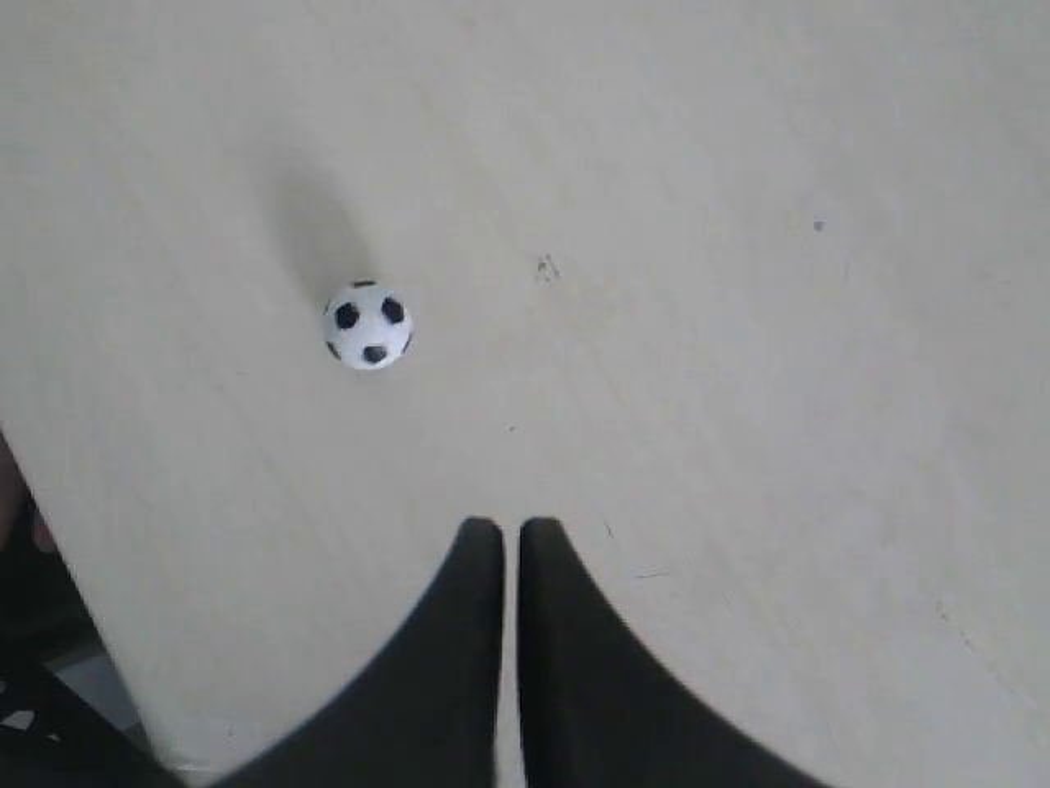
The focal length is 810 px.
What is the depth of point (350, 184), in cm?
34.8
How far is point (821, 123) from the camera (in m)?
0.37
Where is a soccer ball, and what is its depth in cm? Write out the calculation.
Location: (366, 319)
Edge pixels: (334, 295), (396, 358)
Span in pixels = sqrt((396 - 334)**2 + (358 - 295)**2) = 88 px
Physical span ~ 3.6 cm
Depth = focal length * physical span / span in pixels = 810 * 3.6 / 88 = 33.1 cm
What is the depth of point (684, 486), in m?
0.35
